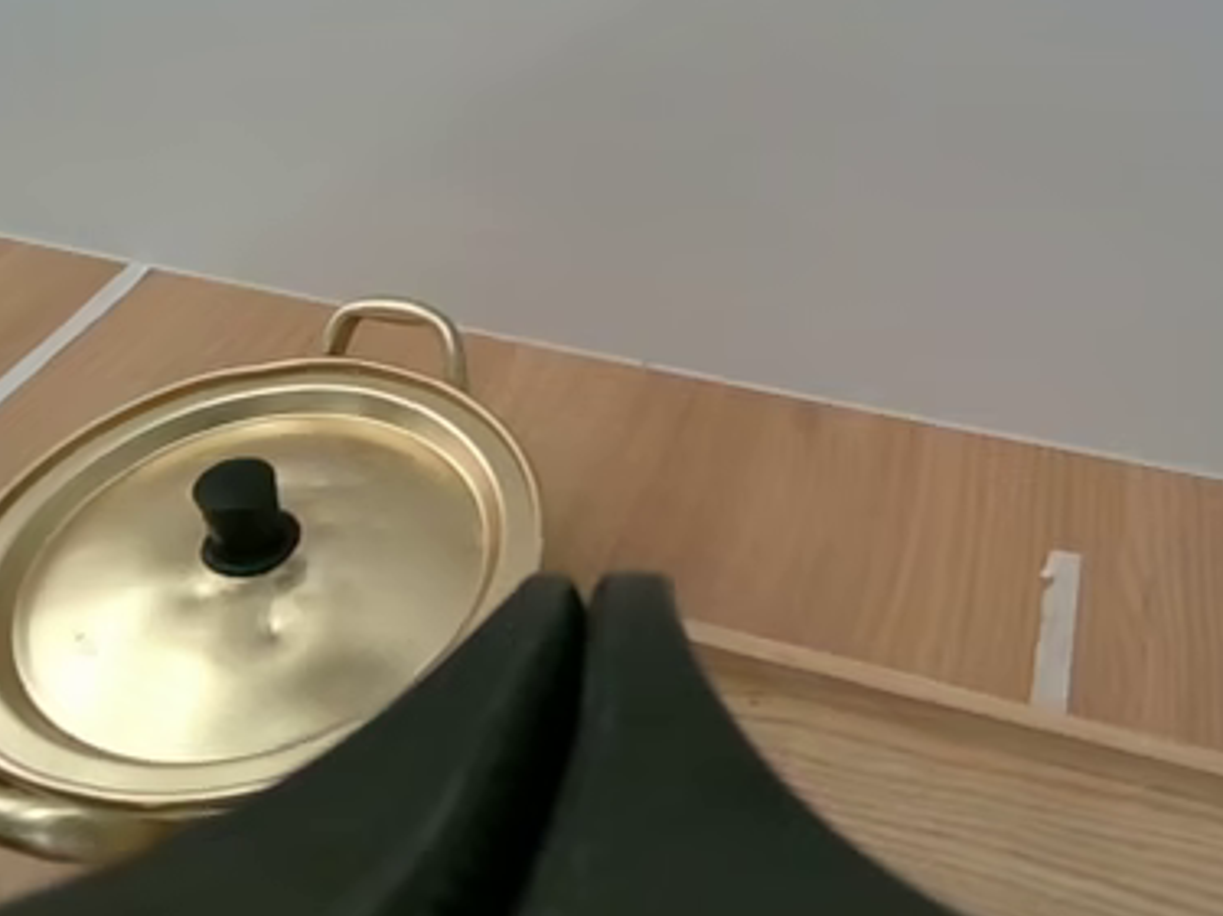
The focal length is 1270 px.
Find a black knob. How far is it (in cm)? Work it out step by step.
Position in the image: (252, 529)
Edges: (237, 457), (256, 576)
Size in pixels = sqrt((256 - 237)^2 + (576 - 457)^2) = 121 px
True size ≈ 3.4 cm
Depth = focal length * true size / size in pixels = 1270 * 3.4 / 121 = 35.7 cm
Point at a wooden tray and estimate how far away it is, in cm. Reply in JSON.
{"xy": [1201, 904], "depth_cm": 35.0}
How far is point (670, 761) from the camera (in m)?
0.081
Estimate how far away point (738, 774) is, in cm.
8.0
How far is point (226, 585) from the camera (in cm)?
35.4
